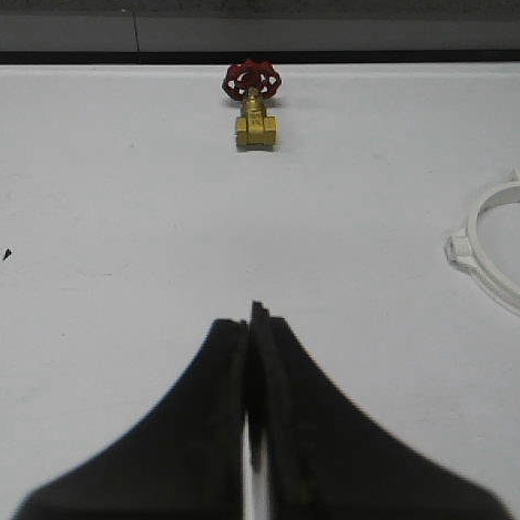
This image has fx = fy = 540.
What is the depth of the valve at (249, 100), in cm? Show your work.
Physical span ≈ 7.4 cm
Edges: (246, 145), (253, 61)
Apparent span = √((253 − 246)² + (145 − 61)²) = 84 px
Distance from the camera = focal length × physical span ÷ apparent span = 540 × 7.4 ÷ 84 = 47.6 cm
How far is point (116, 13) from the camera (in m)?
0.51
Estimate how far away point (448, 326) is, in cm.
36.5
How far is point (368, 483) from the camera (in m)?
0.06
